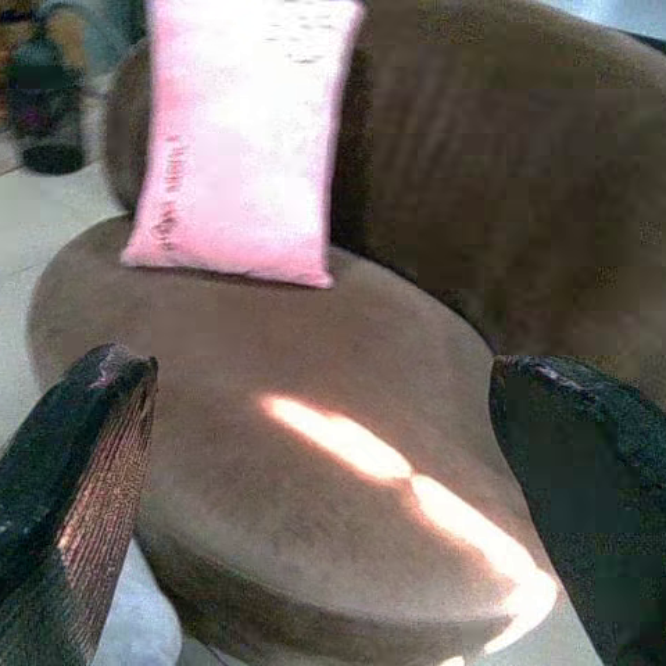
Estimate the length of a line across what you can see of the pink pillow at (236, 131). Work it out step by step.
Actual size: about 23.1 cm
Edges: (152, 122), (334, 143)
Apparent size = sqrt((334 - 152)^2 + (143 - 122)^2) = 183 px
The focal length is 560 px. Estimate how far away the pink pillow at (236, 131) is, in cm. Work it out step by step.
Depth = focal length * actual size / apparent size = 560 * 23.1 / 183 = 70.7 cm
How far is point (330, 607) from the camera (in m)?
0.486
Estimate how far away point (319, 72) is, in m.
0.681
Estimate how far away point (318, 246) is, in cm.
72.5
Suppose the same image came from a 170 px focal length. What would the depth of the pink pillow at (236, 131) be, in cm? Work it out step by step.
Depth = focal length * actual size / apparent size = 170 * 23.1 / 183 = 21.5 cm
